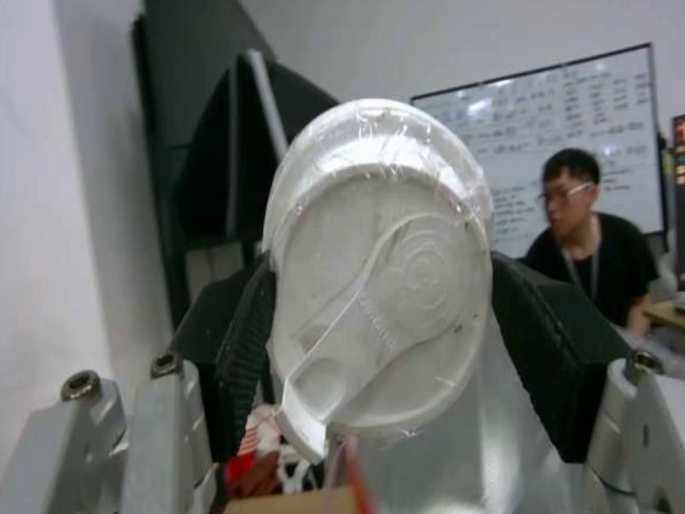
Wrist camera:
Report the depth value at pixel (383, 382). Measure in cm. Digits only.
12.5
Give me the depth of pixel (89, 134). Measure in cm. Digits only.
79.5
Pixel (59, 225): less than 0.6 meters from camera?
no
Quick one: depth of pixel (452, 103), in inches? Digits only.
95.7
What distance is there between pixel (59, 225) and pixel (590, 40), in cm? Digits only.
283.8
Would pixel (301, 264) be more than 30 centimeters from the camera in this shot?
no
